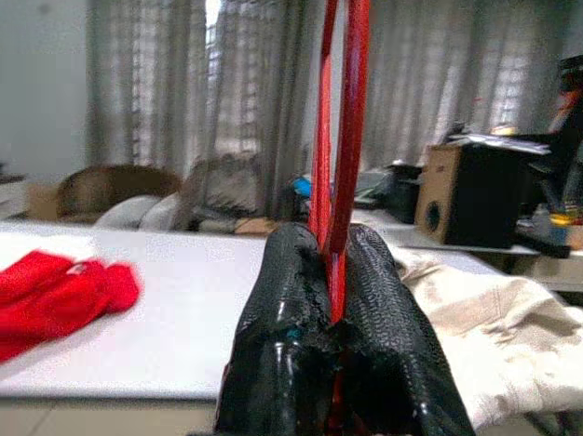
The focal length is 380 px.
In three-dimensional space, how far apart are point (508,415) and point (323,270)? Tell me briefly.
The actual distance between point (508,415) and point (323,270) is close to 47.5 cm.
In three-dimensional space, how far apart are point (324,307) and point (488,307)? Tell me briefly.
The actual distance between point (324,307) and point (488,307) is close to 64.1 cm.
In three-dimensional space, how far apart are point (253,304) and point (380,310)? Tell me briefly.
The actual distance between point (253,304) and point (380,310) is close to 2.2 cm.
